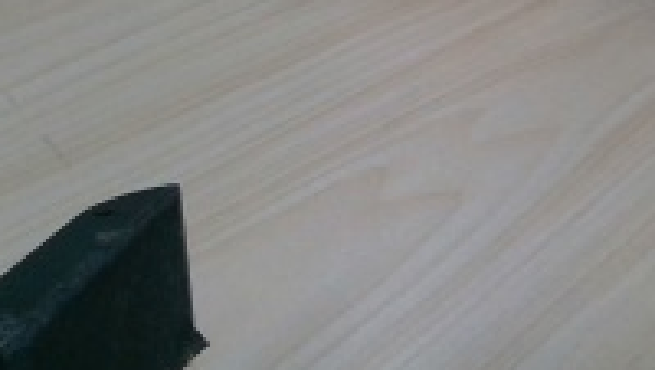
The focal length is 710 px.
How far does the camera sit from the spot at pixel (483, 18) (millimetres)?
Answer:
258 millimetres.
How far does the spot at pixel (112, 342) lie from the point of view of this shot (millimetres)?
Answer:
80 millimetres.
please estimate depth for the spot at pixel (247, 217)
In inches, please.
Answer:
7.9 inches.
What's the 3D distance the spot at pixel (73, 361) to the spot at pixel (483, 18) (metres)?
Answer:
0.218 metres.
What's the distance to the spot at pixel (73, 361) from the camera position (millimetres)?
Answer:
73 millimetres.
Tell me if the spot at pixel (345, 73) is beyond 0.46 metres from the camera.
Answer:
No.
